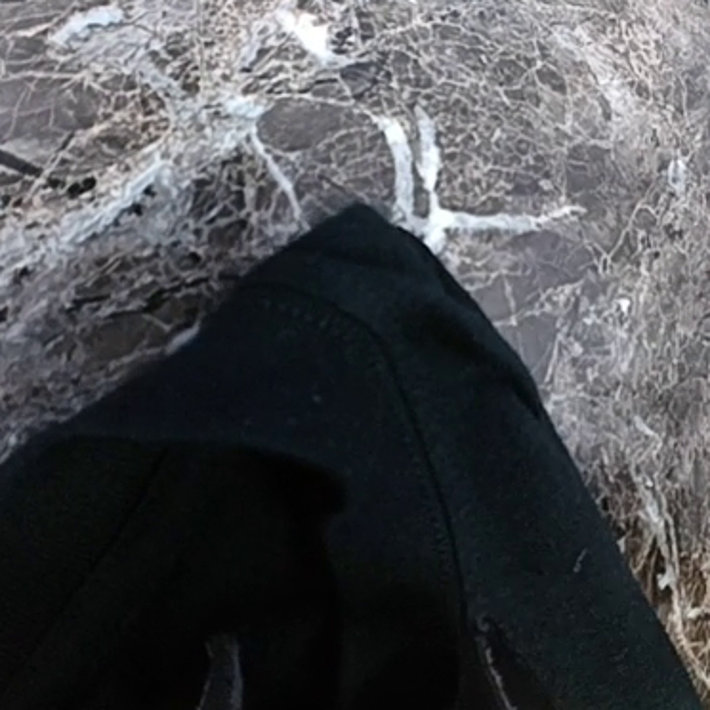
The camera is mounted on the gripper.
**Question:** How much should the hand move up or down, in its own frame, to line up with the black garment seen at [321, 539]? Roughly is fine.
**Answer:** 9 millimetres up

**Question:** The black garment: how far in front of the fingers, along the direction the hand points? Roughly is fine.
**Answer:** 17 millimetres

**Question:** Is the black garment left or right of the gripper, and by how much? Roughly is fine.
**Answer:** 5 millimetres to the left

